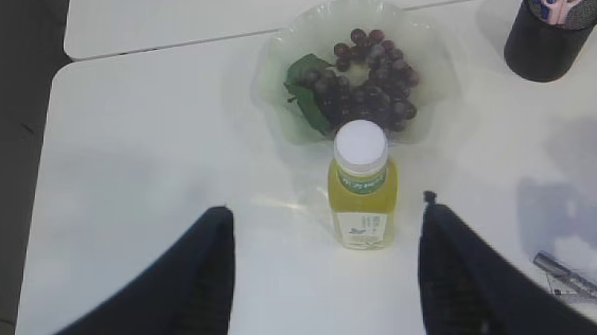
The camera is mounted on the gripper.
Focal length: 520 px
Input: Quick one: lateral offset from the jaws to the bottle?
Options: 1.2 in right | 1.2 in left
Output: 1.2 in right
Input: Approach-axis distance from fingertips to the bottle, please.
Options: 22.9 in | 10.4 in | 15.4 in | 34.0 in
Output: 10.4 in
